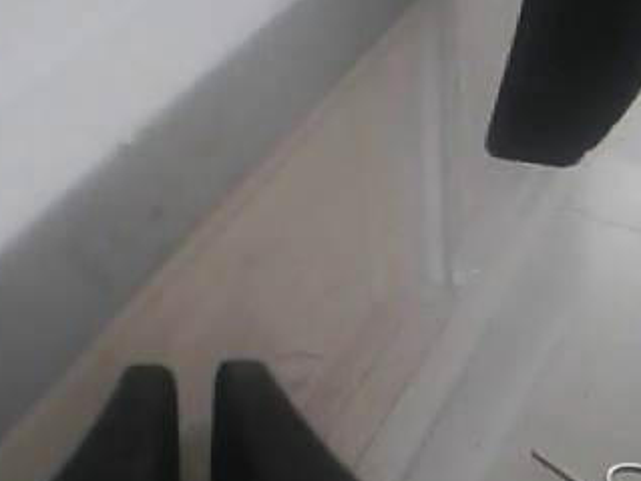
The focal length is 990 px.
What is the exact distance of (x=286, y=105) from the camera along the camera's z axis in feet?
0.440

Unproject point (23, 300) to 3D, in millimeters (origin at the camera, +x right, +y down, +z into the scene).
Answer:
(-30, 6, 97)

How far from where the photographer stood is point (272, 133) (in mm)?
133

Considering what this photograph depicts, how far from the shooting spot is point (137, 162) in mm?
108

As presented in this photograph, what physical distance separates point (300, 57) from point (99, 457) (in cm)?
6.5

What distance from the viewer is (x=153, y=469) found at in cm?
8.8

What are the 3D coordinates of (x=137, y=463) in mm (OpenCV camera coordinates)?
(-16, 20, 89)

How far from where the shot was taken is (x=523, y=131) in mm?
221

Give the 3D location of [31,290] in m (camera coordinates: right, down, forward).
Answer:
(-0.029, 0.005, 0.098)

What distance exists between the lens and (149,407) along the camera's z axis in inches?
3.95

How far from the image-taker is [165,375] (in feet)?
0.367

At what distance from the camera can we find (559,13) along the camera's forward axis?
0.204m

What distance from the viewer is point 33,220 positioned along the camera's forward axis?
9.6 centimetres
